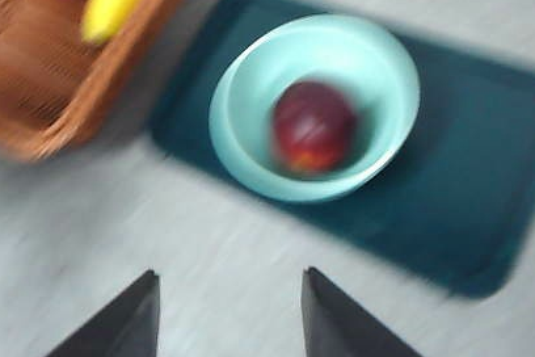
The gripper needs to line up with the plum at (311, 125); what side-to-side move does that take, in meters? Right: 0.050 m
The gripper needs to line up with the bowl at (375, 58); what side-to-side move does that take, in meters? Right: 0.095 m
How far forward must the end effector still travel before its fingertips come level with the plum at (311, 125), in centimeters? 23.4 cm
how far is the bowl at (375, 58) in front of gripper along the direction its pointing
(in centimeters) 27.2 cm
